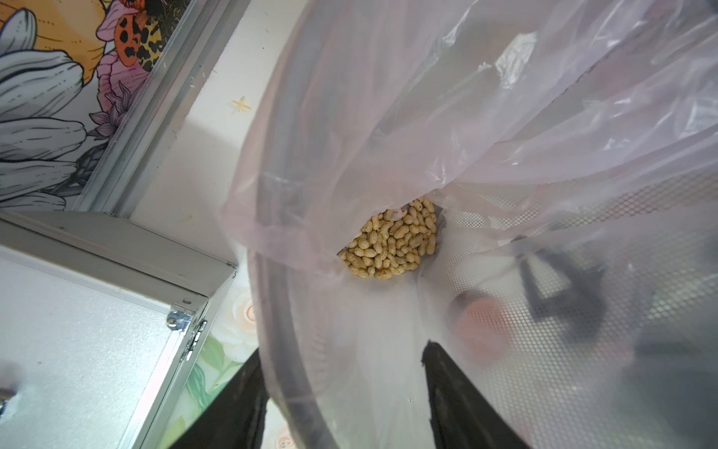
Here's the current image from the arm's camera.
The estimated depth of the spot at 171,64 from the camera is 329 millimeters.
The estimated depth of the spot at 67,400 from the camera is 152 millimeters.
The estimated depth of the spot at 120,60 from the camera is 285 millimeters.
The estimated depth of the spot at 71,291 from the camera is 152 millimeters.
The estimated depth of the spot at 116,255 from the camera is 197 millimeters.
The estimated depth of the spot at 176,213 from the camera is 310 millimeters.
